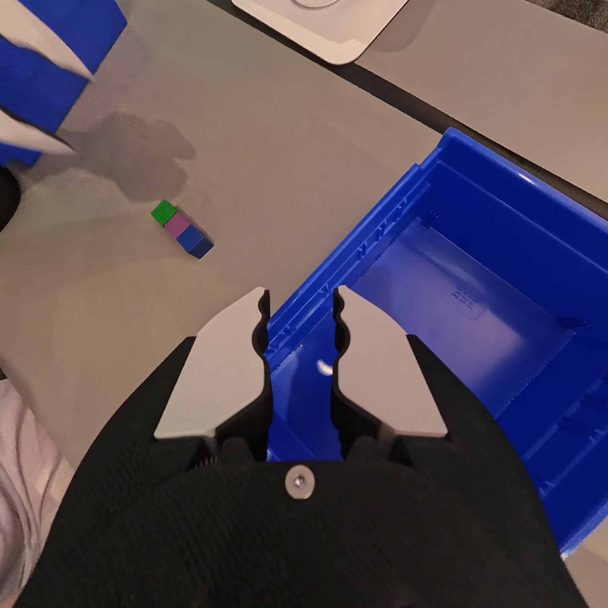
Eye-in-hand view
Looking at this photo, what's the depth of the surface at (80, 183)?
A) 76 cm B) 18 cm C) 36 cm
C) 36 cm
Need depth of the surface at (234, 408) from the camera.
A) 12 cm B) 7 cm C) 21 cm
B) 7 cm
The surface at (137, 310) and the surface at (484, 398): which of them is farther from the lens?
A) the surface at (137, 310) B) the surface at (484, 398)
A) the surface at (137, 310)
How far is the surface at (166, 298) beyond the surface at (378, 361) as seen from the camera?
A) 48 cm B) 24 cm
B) 24 cm
How much distance lies between the surface at (378, 361) and the surface at (80, 183), point to point?
A) 48 cm B) 33 cm C) 71 cm D) 105 cm
A) 48 cm
Guess how far the surface at (103, 354) is from the lens.
A) 22 cm B) 32 cm
B) 32 cm
